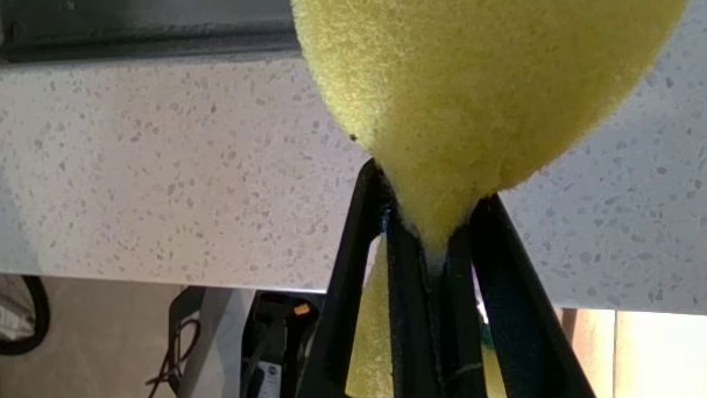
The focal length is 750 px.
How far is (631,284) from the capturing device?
29.2 centimetres

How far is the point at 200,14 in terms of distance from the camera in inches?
22.33

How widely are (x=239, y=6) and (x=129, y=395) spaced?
108.9 cm

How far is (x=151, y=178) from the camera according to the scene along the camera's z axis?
0.354 meters

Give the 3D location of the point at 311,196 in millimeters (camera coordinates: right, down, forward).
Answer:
(-19, -1, 329)

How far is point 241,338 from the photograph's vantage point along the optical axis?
1.167 metres

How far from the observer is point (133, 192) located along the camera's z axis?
35.9cm

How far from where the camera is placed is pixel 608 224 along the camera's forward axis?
0.291m

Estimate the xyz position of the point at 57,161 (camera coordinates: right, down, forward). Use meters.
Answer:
(-0.147, -0.019, 0.369)

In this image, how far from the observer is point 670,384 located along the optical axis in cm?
120.1

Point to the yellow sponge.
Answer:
(471, 8)

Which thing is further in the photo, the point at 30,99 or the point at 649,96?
the point at 30,99

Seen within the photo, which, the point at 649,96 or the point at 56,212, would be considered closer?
the point at 649,96

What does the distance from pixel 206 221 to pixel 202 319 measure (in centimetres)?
86.3

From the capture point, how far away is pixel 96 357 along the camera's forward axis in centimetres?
147.1

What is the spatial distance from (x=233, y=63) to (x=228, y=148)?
38 mm

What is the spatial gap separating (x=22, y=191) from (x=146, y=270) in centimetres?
7.8
